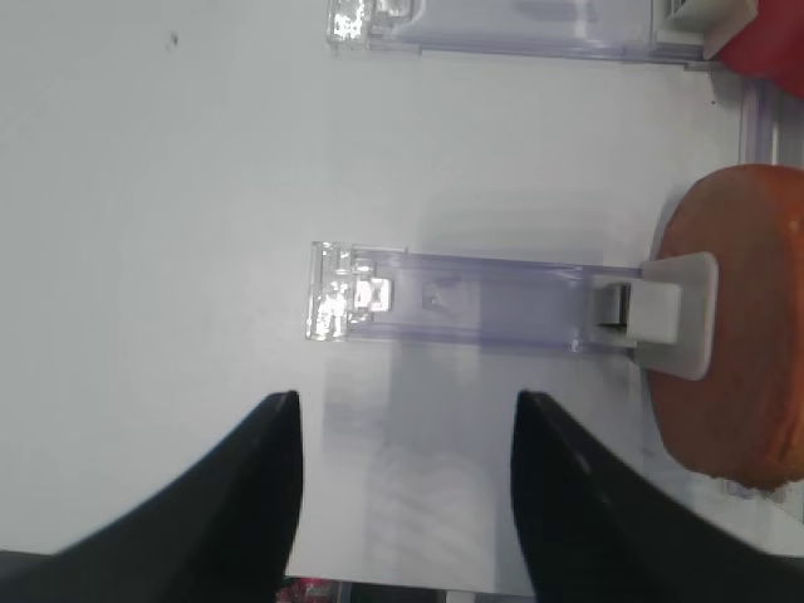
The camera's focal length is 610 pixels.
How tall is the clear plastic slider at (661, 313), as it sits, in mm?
59 mm.
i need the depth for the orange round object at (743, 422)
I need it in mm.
160 mm.
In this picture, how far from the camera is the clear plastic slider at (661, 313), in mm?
196 mm.
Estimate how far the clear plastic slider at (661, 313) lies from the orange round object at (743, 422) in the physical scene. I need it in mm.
45 mm.
